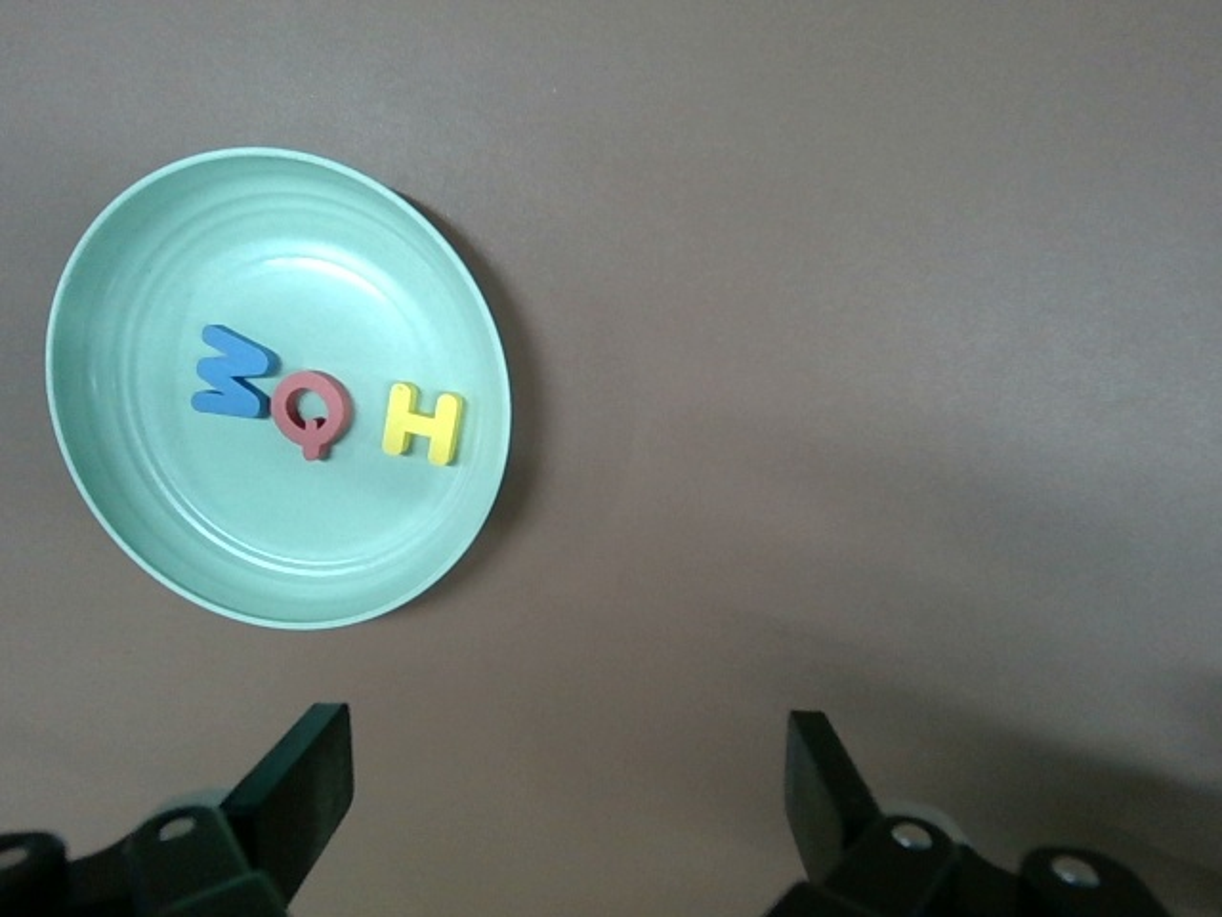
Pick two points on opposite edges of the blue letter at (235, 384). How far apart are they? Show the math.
Physical size ≈ 3.4 cm
Edges: (230, 415), (243, 337)
Apparent size = √((243 − 230)² + (415 − 337)²) = 79 px
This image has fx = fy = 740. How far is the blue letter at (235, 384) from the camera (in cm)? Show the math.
Depth = focal length × physical size ÷ apparent size = 740 × 3.4 ÷ 79 = 31.8 cm
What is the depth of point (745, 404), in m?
0.32
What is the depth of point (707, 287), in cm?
30.9
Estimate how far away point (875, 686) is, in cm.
34.2
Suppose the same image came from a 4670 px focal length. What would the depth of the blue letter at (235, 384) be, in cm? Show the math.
Depth = focal length × physical size ÷ apparent size = 4670 × 3.4 ÷ 79 = 201.0 cm
